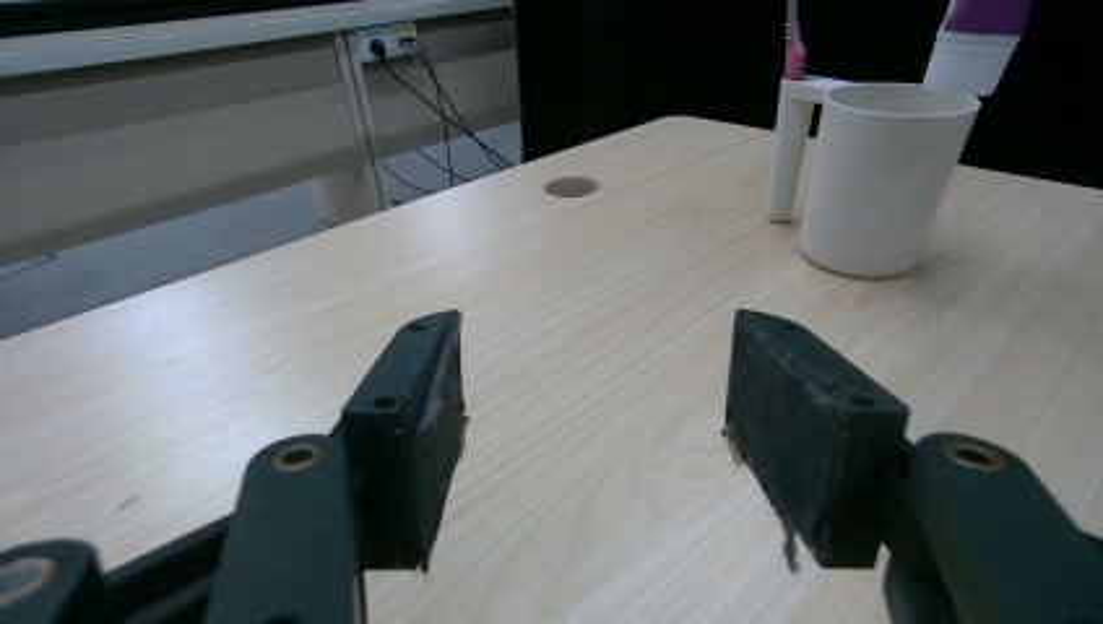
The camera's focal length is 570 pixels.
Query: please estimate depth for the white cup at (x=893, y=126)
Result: 28.2 centimetres
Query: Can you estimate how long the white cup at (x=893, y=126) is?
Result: 11.7 centimetres
